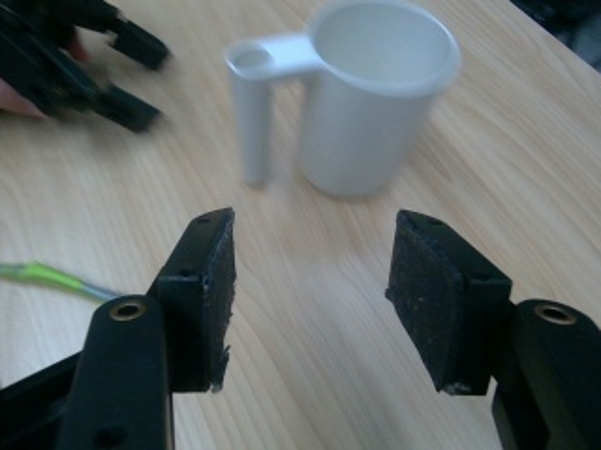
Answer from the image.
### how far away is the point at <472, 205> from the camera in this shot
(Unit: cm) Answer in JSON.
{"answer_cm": 28.6}

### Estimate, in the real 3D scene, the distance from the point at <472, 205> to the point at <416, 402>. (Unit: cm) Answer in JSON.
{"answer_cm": 13.9}

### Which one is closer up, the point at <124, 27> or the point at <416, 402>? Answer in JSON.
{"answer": "point at <416, 402>"}

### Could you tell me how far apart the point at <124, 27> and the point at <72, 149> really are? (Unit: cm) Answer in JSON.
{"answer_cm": 9.5}

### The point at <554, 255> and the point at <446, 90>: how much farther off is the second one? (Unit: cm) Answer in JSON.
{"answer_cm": 6.9}

